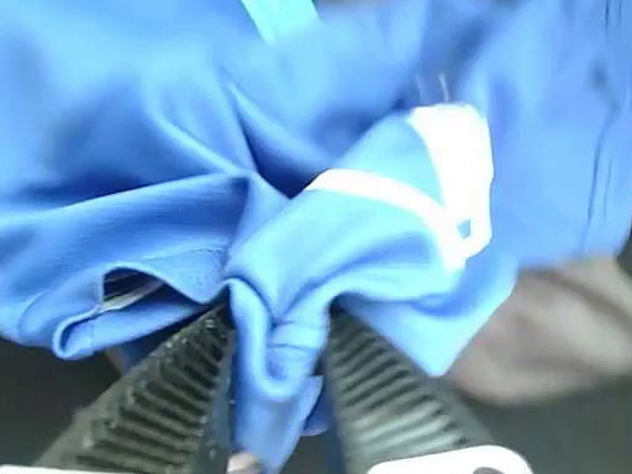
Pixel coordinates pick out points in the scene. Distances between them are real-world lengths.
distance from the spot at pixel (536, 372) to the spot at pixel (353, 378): 17.8 cm
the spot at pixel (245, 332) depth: 11.4 cm
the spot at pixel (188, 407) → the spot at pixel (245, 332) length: 2.3 cm
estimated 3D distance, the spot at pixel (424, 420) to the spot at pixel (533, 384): 18.4 cm
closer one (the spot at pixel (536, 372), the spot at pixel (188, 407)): The spot at pixel (188, 407)
